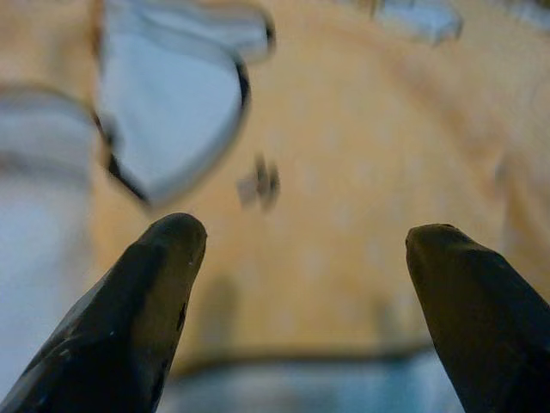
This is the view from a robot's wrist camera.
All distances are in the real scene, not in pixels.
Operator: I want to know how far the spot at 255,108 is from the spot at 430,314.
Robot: 0.179m
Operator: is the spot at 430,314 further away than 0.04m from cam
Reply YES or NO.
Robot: YES
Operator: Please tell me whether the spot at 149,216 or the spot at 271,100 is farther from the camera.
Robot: the spot at 271,100
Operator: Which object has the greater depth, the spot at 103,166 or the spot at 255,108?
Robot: the spot at 255,108
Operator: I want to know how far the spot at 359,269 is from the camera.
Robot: 0.177m
